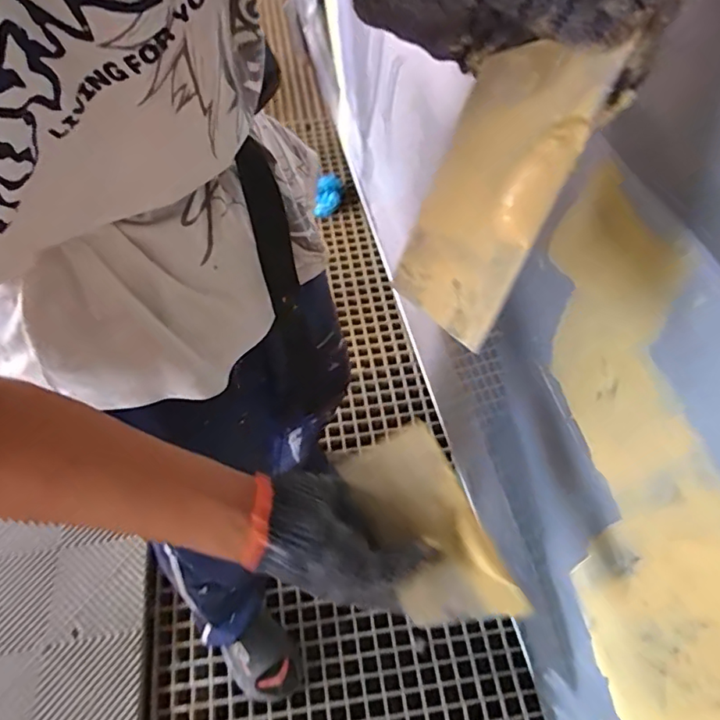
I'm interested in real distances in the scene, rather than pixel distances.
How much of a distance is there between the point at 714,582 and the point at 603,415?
0.118 m

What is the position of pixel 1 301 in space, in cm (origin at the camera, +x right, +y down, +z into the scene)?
(-26.1, -4.2, 38.9)

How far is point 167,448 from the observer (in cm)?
36.8

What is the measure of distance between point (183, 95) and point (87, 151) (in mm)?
65

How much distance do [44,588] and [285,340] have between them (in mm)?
905

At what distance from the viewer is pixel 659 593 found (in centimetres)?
35.3

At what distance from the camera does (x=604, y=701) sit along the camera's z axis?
0.481 meters

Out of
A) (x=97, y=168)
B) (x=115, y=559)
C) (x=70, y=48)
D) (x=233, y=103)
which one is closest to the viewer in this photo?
(x=70, y=48)

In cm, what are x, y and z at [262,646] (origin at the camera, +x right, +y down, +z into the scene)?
(-18.4, 54.2, 102.6)

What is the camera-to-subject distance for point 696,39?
247 mm

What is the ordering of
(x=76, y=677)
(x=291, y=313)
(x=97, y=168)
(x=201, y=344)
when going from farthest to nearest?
(x=76, y=677) → (x=291, y=313) → (x=201, y=344) → (x=97, y=168)

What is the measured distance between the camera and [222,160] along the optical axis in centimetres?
37.2

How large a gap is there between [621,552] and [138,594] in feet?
3.364

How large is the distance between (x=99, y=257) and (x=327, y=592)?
0.280m

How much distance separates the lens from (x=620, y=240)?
1.105 ft

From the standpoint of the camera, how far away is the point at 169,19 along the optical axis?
0.266m

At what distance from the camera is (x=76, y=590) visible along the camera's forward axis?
3.628 ft

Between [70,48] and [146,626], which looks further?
[146,626]

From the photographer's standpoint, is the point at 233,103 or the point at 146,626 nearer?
the point at 233,103

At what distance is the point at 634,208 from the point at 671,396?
112mm

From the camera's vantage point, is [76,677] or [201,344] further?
[76,677]

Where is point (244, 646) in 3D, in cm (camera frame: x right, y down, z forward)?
(-21.8, 53.7, 101.9)

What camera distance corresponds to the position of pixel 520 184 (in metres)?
0.228
